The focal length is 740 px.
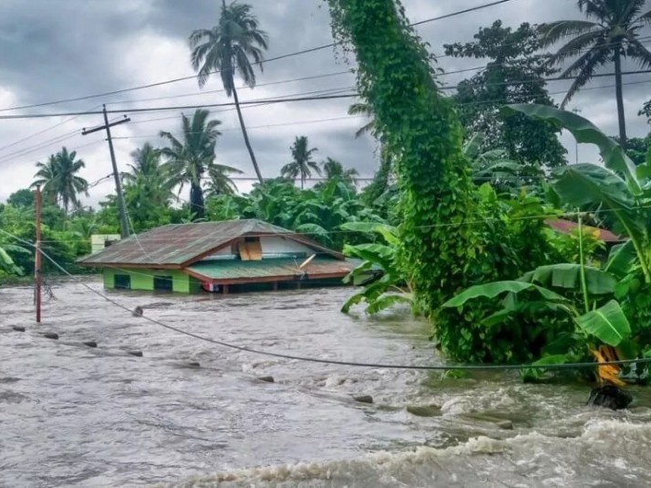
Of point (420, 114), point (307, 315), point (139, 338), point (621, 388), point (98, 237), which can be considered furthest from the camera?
point (98, 237)

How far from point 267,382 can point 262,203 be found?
27.7 m

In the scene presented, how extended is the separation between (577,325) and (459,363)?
2202 millimetres

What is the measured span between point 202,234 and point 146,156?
19.2 meters

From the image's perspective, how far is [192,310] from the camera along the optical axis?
77.1ft

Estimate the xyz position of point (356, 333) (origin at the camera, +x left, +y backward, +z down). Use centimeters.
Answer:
(-74, -1762, 213)

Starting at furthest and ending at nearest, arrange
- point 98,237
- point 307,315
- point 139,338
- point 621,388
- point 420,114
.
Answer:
point 98,237, point 307,315, point 139,338, point 420,114, point 621,388

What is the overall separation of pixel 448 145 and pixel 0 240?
2970 centimetres

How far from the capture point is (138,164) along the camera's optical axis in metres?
51.2

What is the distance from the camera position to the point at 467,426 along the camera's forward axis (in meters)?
8.61

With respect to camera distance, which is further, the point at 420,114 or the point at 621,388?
the point at 420,114

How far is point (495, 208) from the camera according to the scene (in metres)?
13.0

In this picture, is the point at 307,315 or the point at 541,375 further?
the point at 307,315

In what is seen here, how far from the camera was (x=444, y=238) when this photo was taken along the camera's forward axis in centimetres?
1224

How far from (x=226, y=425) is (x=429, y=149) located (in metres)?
5.71

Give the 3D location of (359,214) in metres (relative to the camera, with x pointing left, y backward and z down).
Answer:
(-1.65, -36.15, -1.41)

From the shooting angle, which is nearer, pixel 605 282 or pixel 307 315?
pixel 605 282

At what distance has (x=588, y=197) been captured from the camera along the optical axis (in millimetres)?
10028

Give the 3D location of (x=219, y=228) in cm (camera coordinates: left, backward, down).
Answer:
(467, -3269, -67)

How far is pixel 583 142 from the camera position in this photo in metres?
10.6

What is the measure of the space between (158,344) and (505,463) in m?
11.0

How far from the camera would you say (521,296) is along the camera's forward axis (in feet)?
37.9

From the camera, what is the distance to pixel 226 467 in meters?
7.14
